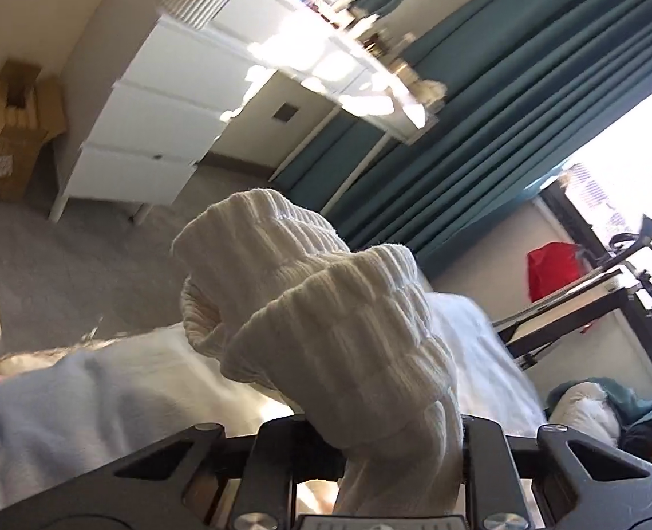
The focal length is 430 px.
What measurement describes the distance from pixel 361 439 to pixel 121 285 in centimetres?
112.7

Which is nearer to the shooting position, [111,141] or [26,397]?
[26,397]

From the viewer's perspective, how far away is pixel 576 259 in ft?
4.285

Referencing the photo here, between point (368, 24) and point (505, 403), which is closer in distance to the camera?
point (505, 403)

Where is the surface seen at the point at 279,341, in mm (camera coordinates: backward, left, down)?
(-82, 9, 15)

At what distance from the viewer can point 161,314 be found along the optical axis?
43.42 inches

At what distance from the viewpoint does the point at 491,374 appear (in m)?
0.561

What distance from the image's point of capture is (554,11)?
1.464 metres

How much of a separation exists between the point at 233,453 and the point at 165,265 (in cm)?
122.8

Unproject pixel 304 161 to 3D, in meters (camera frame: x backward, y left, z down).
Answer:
(-2.005, 0.108, -0.494)

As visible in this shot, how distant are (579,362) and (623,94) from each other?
111.2cm

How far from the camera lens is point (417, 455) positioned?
0.266ft

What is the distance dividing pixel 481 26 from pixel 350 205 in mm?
1044

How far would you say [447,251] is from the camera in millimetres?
1709

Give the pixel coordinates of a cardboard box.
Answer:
[15,126]

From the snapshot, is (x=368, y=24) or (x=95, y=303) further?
(x=368, y=24)

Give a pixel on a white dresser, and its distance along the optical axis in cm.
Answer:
(148, 126), 93.1 cm

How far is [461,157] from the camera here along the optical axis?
66.50 inches

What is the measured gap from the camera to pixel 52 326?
824 millimetres
